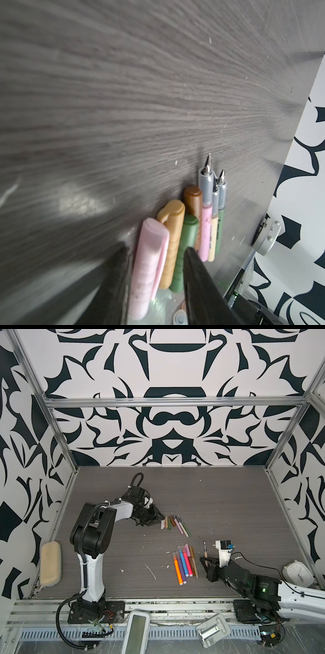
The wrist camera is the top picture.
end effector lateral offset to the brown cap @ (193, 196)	right by 2.5 cm
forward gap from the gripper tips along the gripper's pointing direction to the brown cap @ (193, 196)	3.3 cm
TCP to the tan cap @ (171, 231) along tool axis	1.4 cm
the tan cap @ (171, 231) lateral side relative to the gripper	right
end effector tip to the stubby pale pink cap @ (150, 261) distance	0.3 cm
